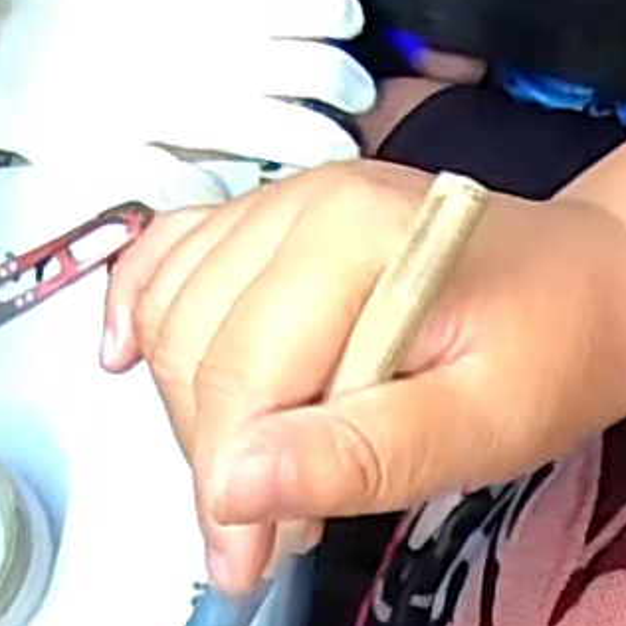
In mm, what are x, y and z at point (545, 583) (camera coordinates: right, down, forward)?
(61, 71, 314)

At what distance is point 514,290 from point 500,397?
22mm

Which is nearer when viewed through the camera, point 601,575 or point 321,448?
point 321,448

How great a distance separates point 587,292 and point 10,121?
1.196ft

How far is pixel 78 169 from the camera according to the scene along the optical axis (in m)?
0.544

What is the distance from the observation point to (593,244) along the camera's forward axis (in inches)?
10.20

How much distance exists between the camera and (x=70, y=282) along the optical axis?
52.2cm

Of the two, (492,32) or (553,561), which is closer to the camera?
(553,561)

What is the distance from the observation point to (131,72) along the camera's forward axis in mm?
553

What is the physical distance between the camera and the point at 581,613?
29.8 centimetres

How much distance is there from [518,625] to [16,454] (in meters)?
0.256

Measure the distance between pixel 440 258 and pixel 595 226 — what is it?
6.2 cm

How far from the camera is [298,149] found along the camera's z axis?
54.4 cm

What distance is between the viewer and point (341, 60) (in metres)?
0.565

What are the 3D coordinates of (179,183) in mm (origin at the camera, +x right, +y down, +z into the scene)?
(-59, -57, 534)

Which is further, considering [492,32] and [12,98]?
[492,32]

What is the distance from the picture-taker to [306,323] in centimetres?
22.6

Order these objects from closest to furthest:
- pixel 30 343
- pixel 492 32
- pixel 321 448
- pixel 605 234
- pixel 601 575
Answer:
1. pixel 321 448
2. pixel 605 234
3. pixel 601 575
4. pixel 30 343
5. pixel 492 32

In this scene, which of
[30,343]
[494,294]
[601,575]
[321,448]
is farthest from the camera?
[30,343]

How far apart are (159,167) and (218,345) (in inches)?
12.61

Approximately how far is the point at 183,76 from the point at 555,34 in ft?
0.942

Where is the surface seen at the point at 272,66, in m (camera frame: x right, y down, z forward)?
(-0.018, -0.112, 0.555)

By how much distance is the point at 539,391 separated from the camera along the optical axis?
0.781 ft
